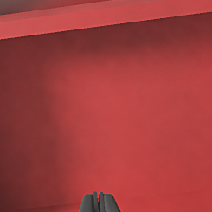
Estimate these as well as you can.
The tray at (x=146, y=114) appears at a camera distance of 21.1 cm.
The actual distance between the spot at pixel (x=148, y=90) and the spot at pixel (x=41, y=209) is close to 10.9 cm.
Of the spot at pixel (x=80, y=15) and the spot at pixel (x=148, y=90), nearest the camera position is the spot at pixel (x=80, y=15).
